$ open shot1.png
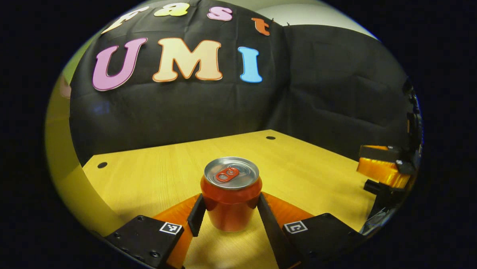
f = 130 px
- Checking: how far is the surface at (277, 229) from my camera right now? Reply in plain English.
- The distance from the camera to the surface at (277, 229) is 6.2 centimeters.
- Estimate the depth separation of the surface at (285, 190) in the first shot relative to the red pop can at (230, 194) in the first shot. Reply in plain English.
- The front-to-back separation from the red pop can at (230, 194) in the first shot back to the surface at (285, 190) in the first shot is 17.5 centimeters.
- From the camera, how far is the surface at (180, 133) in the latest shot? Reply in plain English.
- The distance between the lens and the surface at (180, 133) in the latest shot is 55.2 centimeters.
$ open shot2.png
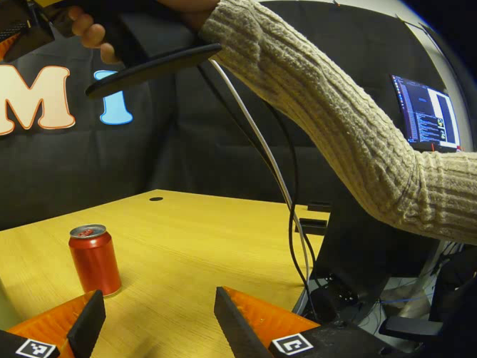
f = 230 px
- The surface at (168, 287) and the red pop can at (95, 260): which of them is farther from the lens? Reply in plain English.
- As for the surface at (168, 287) and the red pop can at (95, 260), the farther away is the surface at (168, 287).
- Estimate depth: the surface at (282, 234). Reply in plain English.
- The depth of the surface at (282, 234) is 48.0 centimeters.
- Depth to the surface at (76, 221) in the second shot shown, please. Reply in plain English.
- The scene depth at the surface at (76, 221) in the second shot shown is 51.1 centimeters.
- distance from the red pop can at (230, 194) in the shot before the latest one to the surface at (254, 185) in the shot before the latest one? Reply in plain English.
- A string stretched from the red pop can at (230, 194) in the shot before the latest one to the surface at (254, 185) in the shot before the latest one would measure 2.1 centimeters.
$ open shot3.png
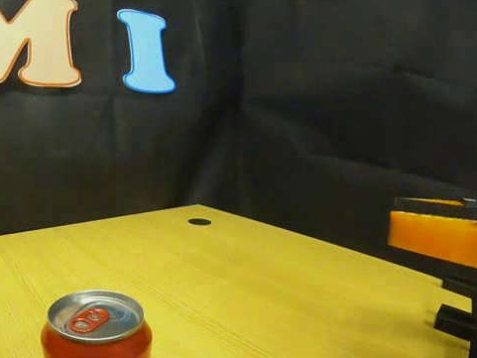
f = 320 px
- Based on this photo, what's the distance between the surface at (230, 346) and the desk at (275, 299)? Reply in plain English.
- The 3D distance between the surface at (230, 346) and the desk at (275, 299) comes to 12.1 centimeters.
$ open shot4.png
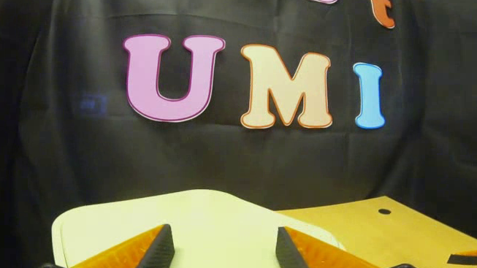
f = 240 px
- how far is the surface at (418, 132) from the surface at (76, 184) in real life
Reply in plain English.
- As the crow flies, the surface at (76, 184) to the surface at (418, 132) is 134.0 centimeters.
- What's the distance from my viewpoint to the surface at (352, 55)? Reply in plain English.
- The range from the camera to the surface at (352, 55) is 76.7 centimeters.
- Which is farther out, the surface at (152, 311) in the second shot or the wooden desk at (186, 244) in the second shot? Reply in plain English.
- Seen from the camera, of the surface at (152, 311) in the second shot and the wooden desk at (186, 244) in the second shot the further one is the wooden desk at (186, 244) in the second shot.
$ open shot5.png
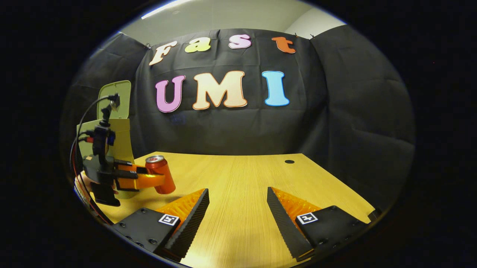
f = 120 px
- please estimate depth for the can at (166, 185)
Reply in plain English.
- From where the picture was taken, the can at (166, 185) is about 23.3 centimeters away.
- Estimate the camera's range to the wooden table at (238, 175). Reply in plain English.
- The estimated depth of the wooden table at (238, 175) from the camera is 47.0 centimeters.
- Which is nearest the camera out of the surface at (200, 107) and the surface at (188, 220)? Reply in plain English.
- Comparing the surface at (200, 107) with the surface at (188, 220), the nearer to the camera is the surface at (188, 220).
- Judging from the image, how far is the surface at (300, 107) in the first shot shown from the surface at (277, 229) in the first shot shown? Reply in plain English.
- distance from the surface at (300, 107) in the first shot shown to the surface at (277, 229) in the first shot shown is roughly 91.0 centimeters
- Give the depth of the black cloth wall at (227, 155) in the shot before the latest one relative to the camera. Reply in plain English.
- From where the picture was taken, the black cloth wall at (227, 155) in the shot before the latest one is about 69.1 centimeters away.
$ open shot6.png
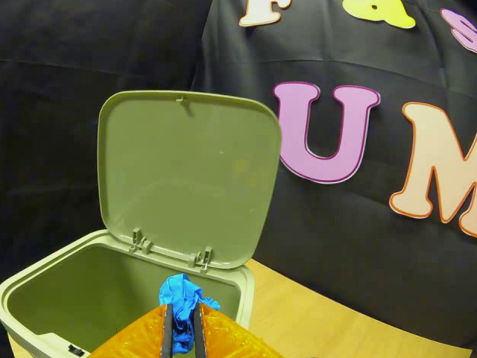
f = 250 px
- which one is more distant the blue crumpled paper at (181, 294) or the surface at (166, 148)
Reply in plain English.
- As for the blue crumpled paper at (181, 294) and the surface at (166, 148), the farther away is the surface at (166, 148).
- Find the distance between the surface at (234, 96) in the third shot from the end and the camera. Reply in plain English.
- The camera is separated from the surface at (234, 96) in the third shot from the end by 67.2 centimeters.
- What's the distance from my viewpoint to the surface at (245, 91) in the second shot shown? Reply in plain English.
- The scene depth at the surface at (245, 91) in the second shot shown is 93.2 centimeters.
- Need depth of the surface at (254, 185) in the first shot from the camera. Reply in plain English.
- The camera's distance to the surface at (254, 185) in the first shot comes out to 9.7 centimeters.
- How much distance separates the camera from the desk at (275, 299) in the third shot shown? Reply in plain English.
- From the lens, the desk at (275, 299) in the third shot shown is about 36.6 centimeters away.
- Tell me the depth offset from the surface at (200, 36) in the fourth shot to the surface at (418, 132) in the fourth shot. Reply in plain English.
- Taking the surface at (200, 36) in the fourth shot as the reference, the surface at (418, 132) in the fourth shot is farther away by 17.6 centimeters.
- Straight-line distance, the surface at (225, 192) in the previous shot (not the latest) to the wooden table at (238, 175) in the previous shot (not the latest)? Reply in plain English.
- The real-world distance between the surface at (225, 192) in the previous shot (not the latest) and the wooden table at (238, 175) in the previous shot (not the latest) is approximately 13.5 centimeters.
